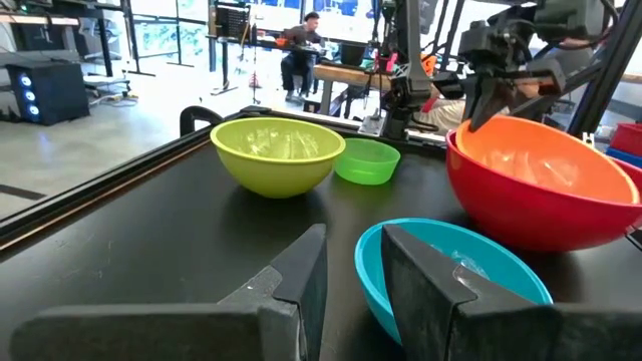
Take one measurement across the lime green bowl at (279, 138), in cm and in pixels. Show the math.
Real span ≈ 14.6 cm
Edges: (218, 154), (332, 161)
Apparent span = sqrt((332 - 218)^2 + (161 - 154)^2) = 114 px
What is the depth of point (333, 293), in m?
0.297
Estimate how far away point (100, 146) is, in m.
2.357
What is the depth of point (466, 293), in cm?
6.2
